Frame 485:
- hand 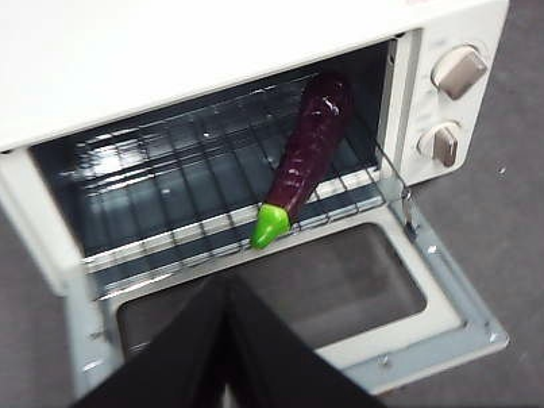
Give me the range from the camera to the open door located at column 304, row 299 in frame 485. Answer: 51.6 cm.
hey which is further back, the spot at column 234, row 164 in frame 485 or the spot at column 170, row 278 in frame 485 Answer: The spot at column 234, row 164 in frame 485.
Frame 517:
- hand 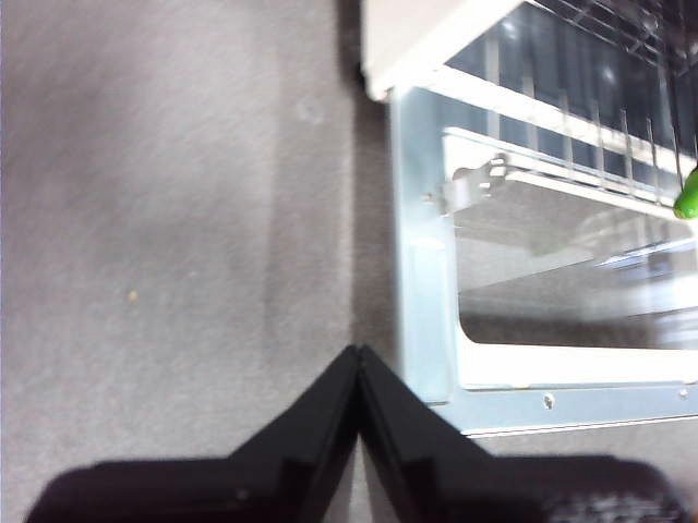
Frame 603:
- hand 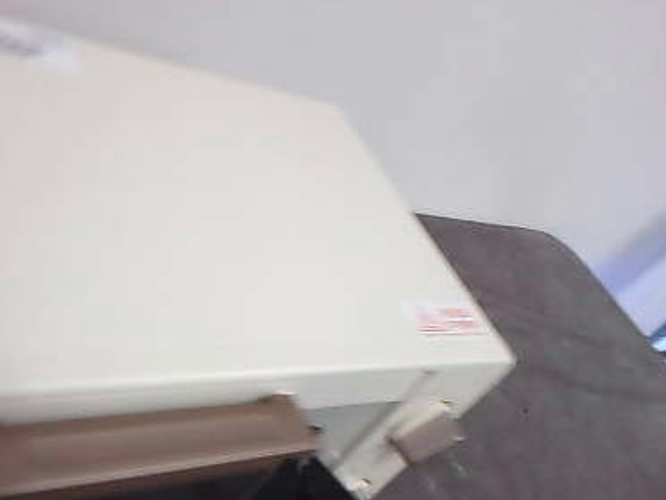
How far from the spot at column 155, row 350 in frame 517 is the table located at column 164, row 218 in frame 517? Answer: 5.6 cm.
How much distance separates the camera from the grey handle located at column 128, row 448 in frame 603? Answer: 25.4 cm.
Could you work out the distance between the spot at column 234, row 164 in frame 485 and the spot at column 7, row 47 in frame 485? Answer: 23.1 cm.
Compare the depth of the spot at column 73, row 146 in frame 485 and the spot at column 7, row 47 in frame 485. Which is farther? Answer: The spot at column 73, row 146 in frame 485.
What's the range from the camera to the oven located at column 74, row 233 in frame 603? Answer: 29.2 cm.
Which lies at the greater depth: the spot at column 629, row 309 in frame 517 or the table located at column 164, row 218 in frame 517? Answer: The spot at column 629, row 309 in frame 517.
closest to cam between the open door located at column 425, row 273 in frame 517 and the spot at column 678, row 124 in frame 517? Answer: The open door located at column 425, row 273 in frame 517.
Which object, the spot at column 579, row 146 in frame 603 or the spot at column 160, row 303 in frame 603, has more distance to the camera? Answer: The spot at column 579, row 146 in frame 603.
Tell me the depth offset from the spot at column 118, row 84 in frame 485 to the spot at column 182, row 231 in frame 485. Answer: 12.3 cm.
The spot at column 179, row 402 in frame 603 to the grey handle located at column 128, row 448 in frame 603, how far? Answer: 2.8 cm.
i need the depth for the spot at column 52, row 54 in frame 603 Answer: 37.3 cm.
